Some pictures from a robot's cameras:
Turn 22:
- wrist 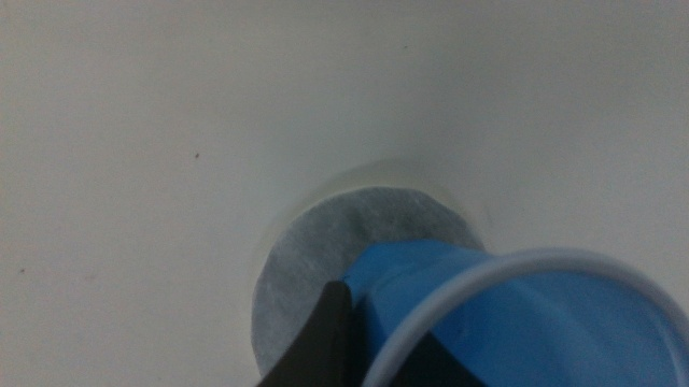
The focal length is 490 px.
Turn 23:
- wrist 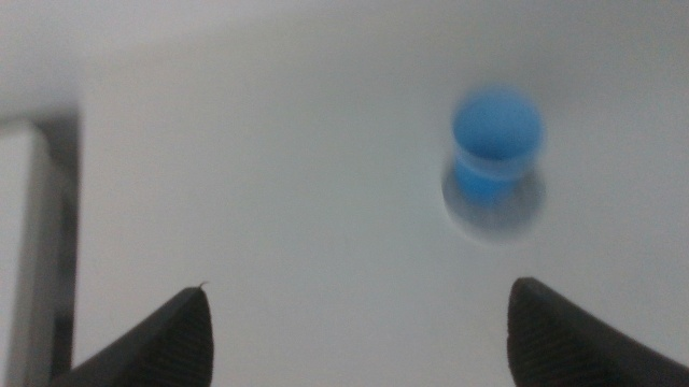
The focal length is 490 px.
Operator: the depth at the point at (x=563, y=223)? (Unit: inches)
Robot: 16.7 inches
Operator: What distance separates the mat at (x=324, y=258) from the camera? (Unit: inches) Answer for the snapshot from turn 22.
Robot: 7.1 inches
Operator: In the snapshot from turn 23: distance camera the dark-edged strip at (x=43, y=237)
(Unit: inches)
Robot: 19.4 inches
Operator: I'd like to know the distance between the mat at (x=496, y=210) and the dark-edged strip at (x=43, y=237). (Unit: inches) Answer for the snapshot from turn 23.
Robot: 17.5 inches
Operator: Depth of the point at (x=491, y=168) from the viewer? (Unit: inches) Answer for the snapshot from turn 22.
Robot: 7.5 inches
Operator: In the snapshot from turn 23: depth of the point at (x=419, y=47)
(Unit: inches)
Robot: 21.1 inches
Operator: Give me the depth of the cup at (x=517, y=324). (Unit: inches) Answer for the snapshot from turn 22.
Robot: 7.3 inches
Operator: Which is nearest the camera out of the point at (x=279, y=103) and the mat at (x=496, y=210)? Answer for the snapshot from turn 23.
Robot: the mat at (x=496, y=210)
